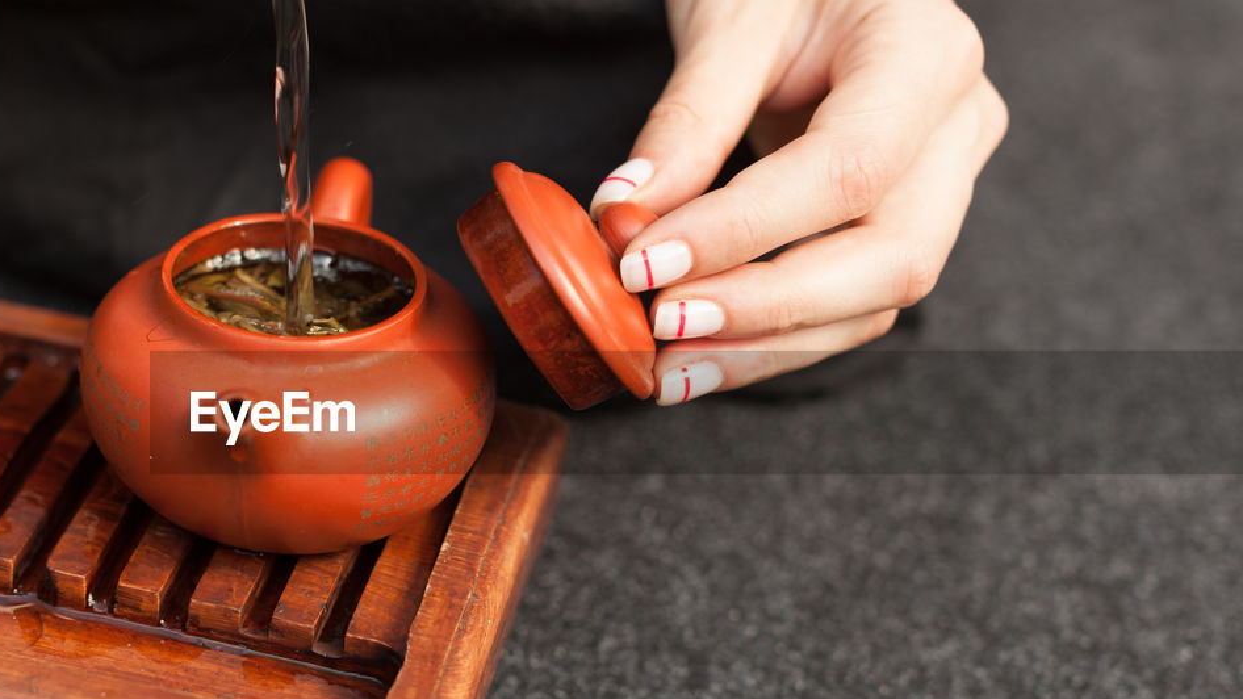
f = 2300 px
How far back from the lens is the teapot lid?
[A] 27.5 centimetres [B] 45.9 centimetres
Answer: [B] 45.9 centimetres
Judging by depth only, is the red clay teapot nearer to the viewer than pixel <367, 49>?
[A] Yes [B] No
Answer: [A] Yes
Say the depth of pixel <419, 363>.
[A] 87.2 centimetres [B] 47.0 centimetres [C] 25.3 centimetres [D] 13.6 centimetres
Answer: [B] 47.0 centimetres
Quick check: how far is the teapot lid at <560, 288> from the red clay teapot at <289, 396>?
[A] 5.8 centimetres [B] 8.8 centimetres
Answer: [A] 5.8 centimetres
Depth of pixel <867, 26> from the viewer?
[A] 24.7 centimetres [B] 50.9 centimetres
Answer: [B] 50.9 centimetres
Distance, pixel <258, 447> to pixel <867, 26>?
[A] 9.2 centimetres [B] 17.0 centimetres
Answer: [B] 17.0 centimetres
